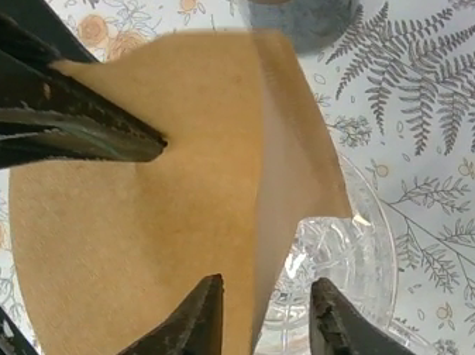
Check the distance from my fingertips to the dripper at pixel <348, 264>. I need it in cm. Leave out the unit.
25.4
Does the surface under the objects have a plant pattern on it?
Yes, it is printed with ferns, leaves and flowers.
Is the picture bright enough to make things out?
Yes, the scene is lit well enough to see the main objects clearly.
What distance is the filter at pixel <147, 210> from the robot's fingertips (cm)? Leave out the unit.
4.7
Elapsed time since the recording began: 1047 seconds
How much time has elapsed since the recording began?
1047 seconds
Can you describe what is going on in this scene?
A piece of tan paper that looks like a coffee filter is in front of the camera, with a dark object reaching over it from the left. Behind it is a clear, ribbed, round item on a white surface printed with plants and flowers. Dark gripper fingers show at the bottom edge.
